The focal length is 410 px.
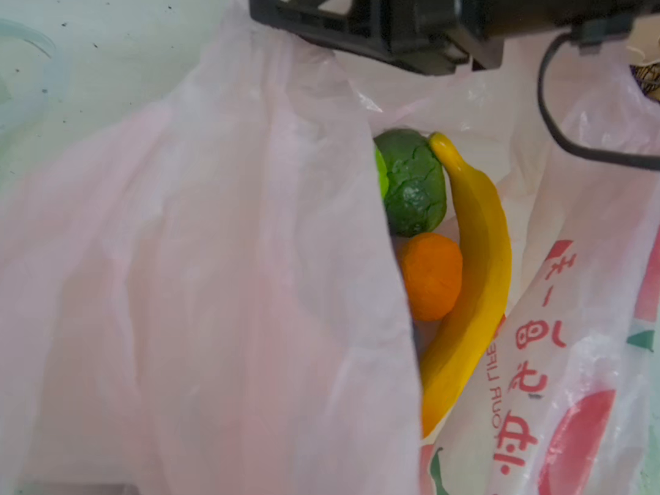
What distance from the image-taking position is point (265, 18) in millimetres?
184

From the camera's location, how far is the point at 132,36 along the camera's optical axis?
294 mm

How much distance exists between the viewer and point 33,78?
0.246 meters

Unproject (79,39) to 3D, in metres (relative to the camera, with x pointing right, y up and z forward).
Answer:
(-0.171, 0.131, 0.272)

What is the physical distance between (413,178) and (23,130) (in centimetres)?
23.7

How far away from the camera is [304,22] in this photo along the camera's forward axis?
0.581 ft

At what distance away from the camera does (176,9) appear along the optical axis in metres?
0.324

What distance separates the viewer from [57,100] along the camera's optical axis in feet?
0.809

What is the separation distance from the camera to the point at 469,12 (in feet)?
0.482

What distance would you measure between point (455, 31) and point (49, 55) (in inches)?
10.03

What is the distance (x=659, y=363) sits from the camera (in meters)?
0.406

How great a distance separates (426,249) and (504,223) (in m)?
0.054

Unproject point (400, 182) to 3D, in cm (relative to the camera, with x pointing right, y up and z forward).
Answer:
(4.3, 3.8, 27.3)

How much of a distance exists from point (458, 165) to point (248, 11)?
15.8 cm

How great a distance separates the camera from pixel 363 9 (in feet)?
0.532

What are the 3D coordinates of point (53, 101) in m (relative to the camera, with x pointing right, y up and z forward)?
(-0.173, 0.085, 0.245)
